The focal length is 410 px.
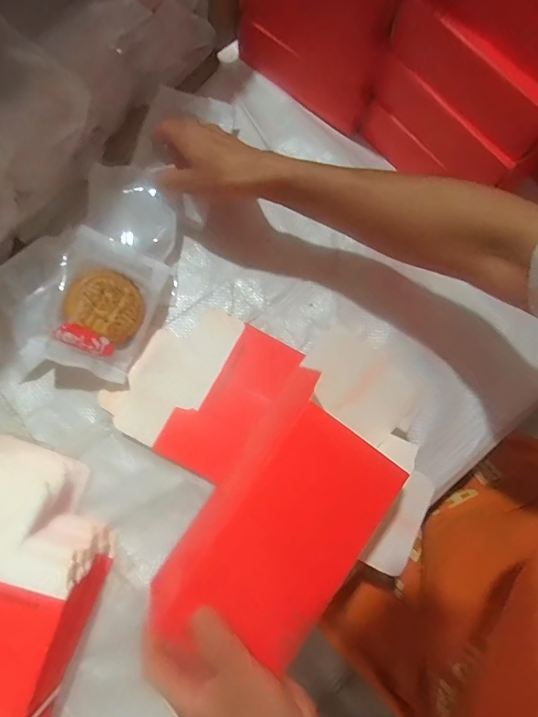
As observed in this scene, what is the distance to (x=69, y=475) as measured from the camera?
1.194 feet

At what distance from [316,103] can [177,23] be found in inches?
6.71

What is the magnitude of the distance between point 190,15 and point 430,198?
0.36 meters

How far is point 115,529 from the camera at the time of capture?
363 millimetres

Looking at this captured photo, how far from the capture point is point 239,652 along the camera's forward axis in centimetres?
24.1

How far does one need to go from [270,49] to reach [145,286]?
312 mm

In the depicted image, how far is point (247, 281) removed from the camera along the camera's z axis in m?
0.43

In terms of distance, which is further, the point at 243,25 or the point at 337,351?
the point at 243,25

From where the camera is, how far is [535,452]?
48.7 cm

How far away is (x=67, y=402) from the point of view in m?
0.39

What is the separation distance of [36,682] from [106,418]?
19.9 cm

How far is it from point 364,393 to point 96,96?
1.364ft

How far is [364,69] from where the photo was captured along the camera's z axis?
16.22 inches

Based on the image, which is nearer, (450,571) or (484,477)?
(450,571)

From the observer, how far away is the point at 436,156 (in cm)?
41.9

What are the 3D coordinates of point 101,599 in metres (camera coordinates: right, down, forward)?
(-0.145, 0.209, 0.351)

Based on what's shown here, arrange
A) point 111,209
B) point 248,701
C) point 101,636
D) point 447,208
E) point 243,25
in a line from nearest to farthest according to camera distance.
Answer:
point 248,701
point 447,208
point 101,636
point 111,209
point 243,25

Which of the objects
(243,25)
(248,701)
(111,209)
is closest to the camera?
(248,701)

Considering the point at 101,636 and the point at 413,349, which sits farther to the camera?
the point at 413,349

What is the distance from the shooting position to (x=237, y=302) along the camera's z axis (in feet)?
1.39

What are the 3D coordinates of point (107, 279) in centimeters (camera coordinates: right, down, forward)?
(-14.9, -7.3, 37.5)

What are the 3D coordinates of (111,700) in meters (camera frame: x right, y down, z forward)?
(-0.128, 0.278, 0.330)

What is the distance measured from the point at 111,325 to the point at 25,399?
0.11 metres
